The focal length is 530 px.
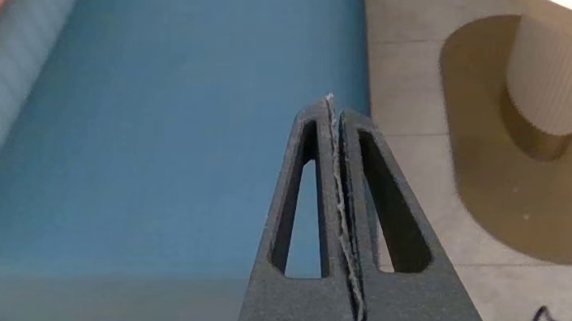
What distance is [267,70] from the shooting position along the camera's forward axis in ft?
2.56

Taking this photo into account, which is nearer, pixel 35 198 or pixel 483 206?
pixel 35 198

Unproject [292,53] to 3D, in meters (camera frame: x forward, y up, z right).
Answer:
(0.795, 0.162, 0.010)

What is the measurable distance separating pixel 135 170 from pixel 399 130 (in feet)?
2.21

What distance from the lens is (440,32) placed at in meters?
1.35

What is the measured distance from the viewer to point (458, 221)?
104.5cm

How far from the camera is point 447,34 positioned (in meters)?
1.35

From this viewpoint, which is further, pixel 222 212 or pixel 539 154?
pixel 539 154

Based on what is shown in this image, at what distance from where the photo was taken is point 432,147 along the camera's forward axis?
1149 mm

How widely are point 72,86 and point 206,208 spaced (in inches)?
13.29

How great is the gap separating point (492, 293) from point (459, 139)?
34.4 cm

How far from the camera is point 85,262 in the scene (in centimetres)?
63.6

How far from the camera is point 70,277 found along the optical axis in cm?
63.9

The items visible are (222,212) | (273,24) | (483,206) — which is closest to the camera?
(222,212)

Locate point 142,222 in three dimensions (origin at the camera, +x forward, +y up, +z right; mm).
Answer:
(654, -76, -177)

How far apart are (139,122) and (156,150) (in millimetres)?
61

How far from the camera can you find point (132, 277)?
62.5 cm

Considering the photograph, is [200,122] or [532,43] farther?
[532,43]

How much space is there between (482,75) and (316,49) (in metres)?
0.62

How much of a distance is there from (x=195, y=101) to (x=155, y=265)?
0.25 metres

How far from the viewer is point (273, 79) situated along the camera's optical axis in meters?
0.77

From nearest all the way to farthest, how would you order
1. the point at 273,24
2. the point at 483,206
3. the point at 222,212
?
1. the point at 222,212
2. the point at 273,24
3. the point at 483,206

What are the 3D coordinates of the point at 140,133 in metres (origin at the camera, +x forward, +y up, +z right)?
(0.741, 0.039, -0.204)
